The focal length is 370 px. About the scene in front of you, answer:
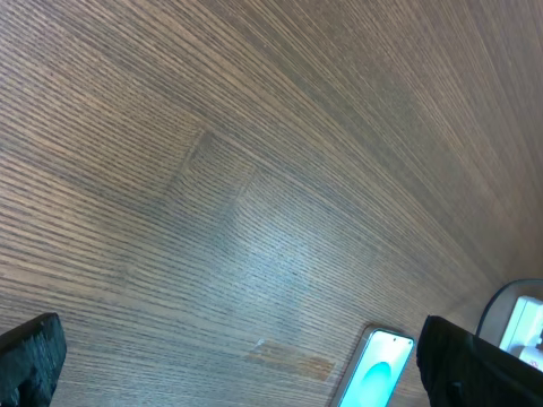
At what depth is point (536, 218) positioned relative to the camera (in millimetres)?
465

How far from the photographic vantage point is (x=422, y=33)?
0.258 metres

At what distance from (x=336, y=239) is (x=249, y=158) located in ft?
0.303

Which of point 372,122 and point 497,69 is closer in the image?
point 372,122

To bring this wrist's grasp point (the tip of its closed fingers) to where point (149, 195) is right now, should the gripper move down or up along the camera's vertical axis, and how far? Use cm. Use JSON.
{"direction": "up", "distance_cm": 3.8}

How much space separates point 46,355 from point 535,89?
18.13 inches

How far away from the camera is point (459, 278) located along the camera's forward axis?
0.378 meters

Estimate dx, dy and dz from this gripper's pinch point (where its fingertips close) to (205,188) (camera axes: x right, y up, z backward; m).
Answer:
(-0.026, 0.042, -0.088)

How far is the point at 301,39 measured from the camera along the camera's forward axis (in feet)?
0.652

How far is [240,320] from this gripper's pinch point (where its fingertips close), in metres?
0.127

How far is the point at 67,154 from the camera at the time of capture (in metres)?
0.142

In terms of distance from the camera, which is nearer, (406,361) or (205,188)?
(205,188)

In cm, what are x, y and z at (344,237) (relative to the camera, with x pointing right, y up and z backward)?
(5.0, -2.4, -25.6)

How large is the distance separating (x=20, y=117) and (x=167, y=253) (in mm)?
86

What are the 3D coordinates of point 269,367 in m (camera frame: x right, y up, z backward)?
(-0.002, -0.109, -0.241)

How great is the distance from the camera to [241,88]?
0.602 feet

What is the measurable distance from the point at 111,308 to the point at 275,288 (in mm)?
99

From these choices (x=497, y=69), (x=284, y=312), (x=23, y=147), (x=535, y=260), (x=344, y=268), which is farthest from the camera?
(x=535, y=260)

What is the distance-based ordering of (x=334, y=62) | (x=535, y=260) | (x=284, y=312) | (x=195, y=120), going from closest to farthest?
(x=195, y=120), (x=334, y=62), (x=284, y=312), (x=535, y=260)

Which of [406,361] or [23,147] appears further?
[406,361]

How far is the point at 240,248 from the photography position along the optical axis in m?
0.205

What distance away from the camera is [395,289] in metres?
0.311

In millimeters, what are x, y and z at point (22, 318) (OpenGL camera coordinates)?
(-104, -48, -145)

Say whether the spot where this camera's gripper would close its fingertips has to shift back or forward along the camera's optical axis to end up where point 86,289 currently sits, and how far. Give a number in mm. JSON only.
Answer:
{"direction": "forward", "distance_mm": 63}

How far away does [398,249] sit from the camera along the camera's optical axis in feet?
0.984

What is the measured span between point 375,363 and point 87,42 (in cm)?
29.6

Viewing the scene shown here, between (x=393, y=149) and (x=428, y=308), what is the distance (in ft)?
0.561
